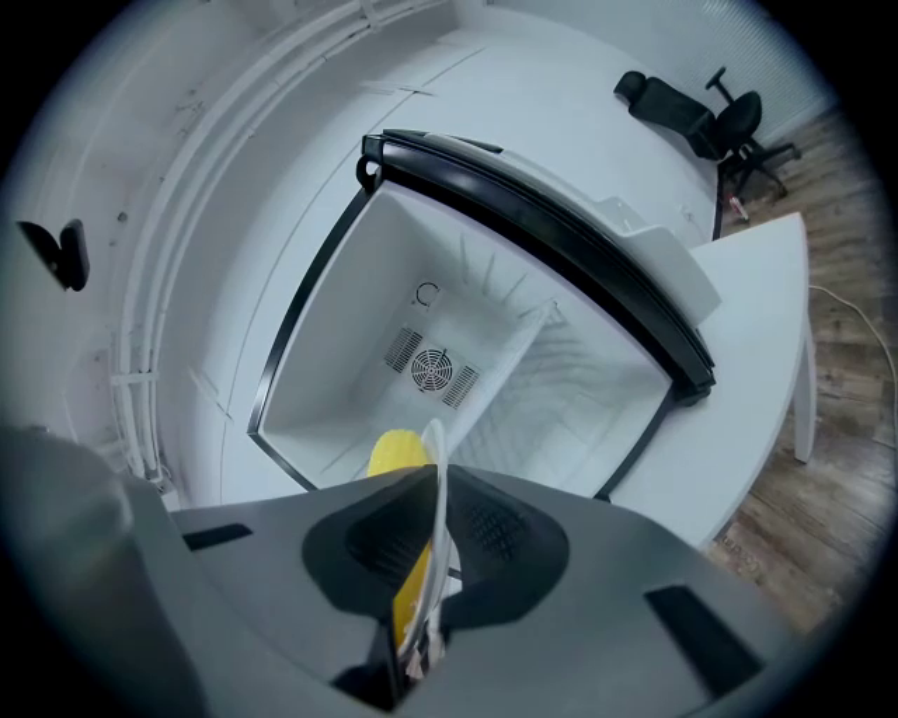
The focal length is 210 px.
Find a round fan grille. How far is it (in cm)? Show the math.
Location: (434, 368)
Edges: (431, 348), (431, 391)
Span in pixels = 391 - 348 = 43 px
Real span: about 8.6 cm
Distance from the camera = focal length * real span / span in pixels = 210 * 8.6 / 43 = 42.0 cm
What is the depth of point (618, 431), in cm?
21.7
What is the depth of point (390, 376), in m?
0.424
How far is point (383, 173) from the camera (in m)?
0.190
